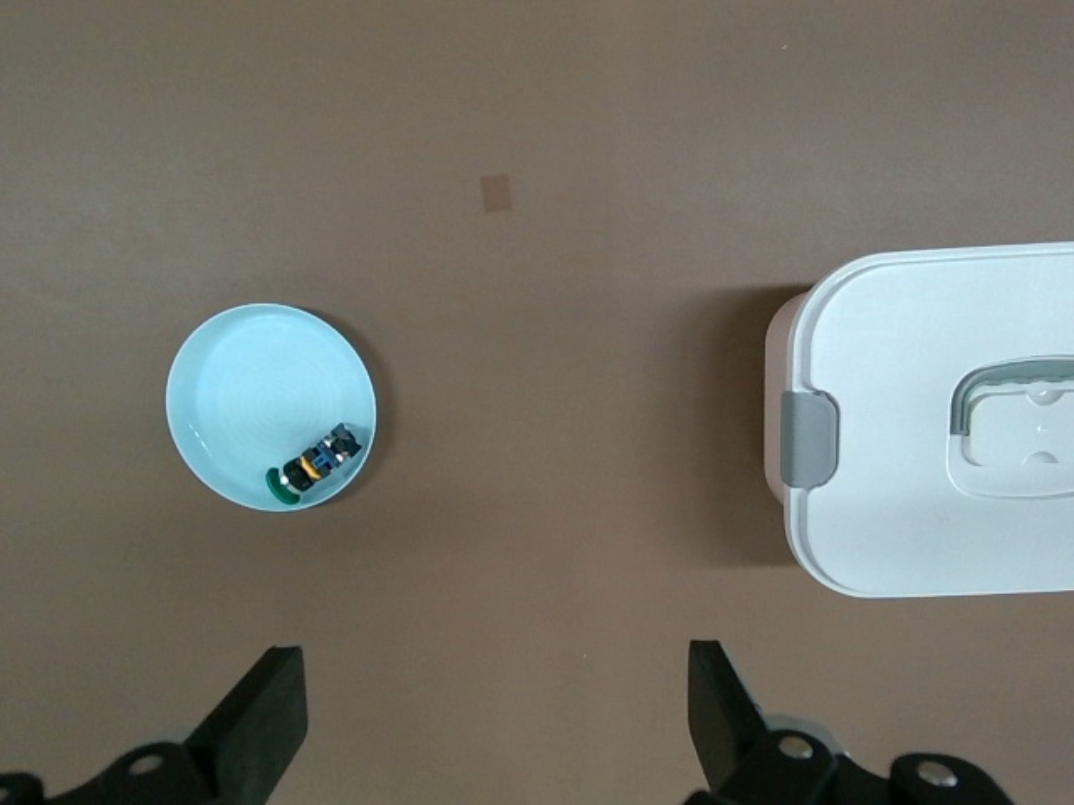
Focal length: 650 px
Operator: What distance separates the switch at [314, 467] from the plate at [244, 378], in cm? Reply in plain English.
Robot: The vector from the switch at [314, 467] to the plate at [244, 378] has a length of 10.8 centimeters.
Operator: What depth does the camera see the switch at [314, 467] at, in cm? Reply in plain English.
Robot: The estimated depth of the switch at [314, 467] from the camera is 55.4 centimeters.
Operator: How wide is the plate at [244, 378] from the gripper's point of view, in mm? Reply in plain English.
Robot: The span of the plate at [244, 378] from edge to edge is 187 millimeters.
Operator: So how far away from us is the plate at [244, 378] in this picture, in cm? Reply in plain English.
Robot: Seen from the camera, the plate at [244, 378] lies at a depth of 57.8 centimeters.
